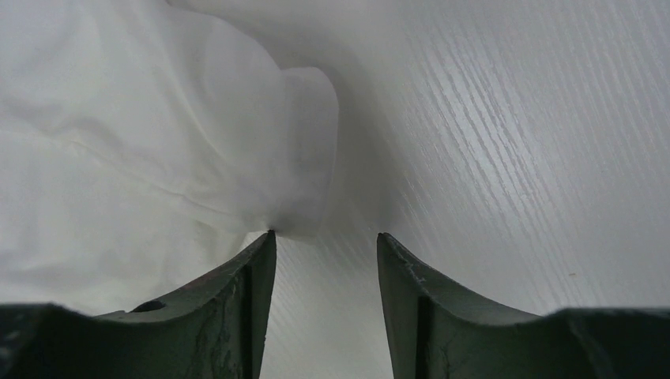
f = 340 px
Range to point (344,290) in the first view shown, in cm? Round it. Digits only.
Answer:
16
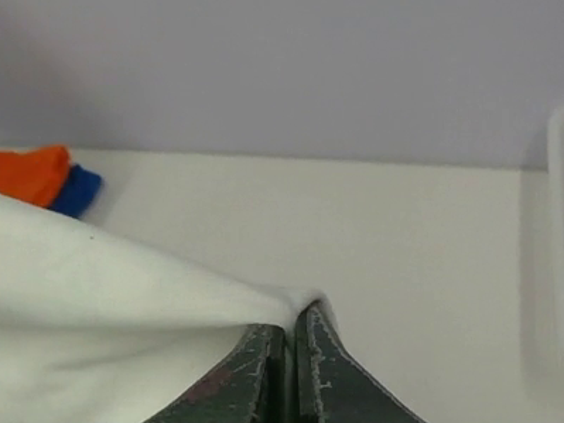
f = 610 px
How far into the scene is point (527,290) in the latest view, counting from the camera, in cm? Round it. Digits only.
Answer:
62
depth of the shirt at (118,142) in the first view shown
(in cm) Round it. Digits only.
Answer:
16
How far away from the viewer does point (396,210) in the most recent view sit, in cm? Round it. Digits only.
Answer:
73
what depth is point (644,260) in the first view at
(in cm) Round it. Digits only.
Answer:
14
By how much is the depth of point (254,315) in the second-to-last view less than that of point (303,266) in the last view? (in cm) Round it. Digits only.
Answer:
60
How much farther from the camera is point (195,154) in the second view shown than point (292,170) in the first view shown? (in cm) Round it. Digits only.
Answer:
74
